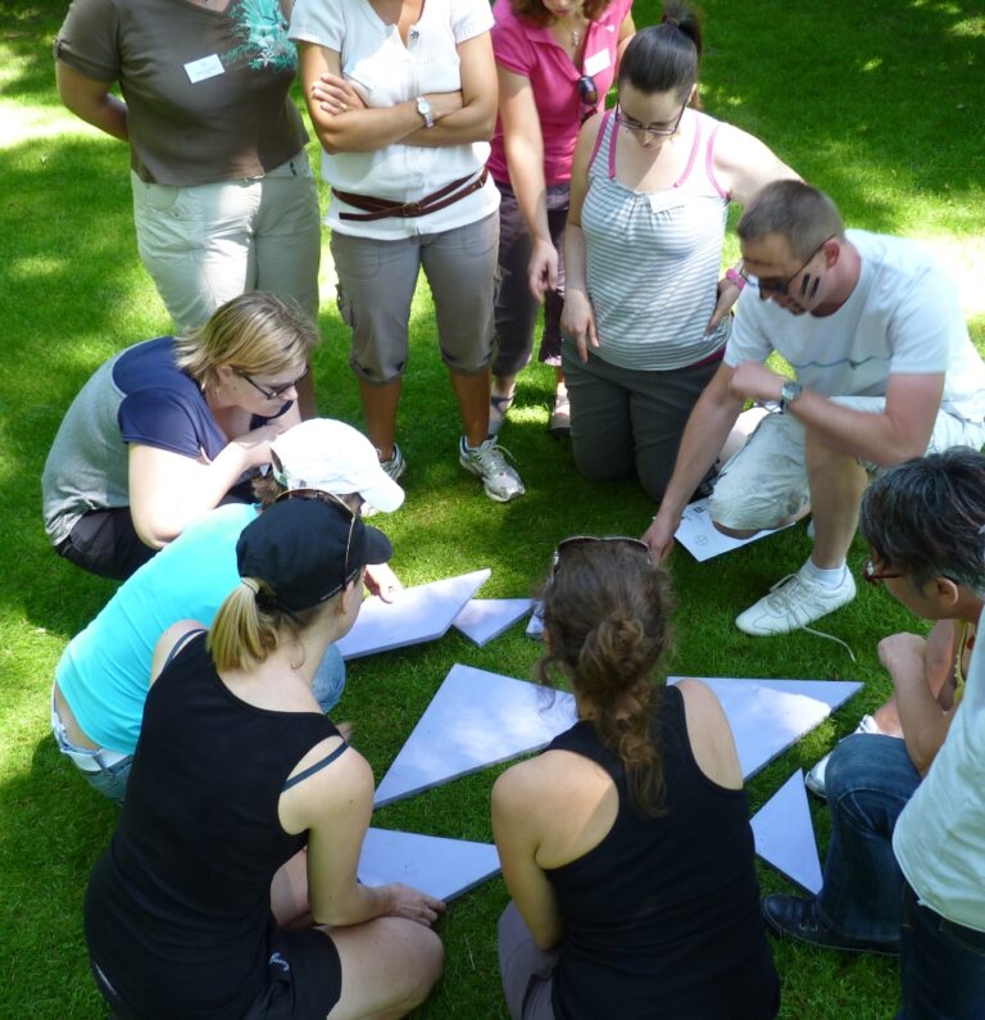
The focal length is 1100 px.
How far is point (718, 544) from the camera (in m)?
3.680
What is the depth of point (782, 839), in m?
2.764
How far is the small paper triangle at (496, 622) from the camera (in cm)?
350.2
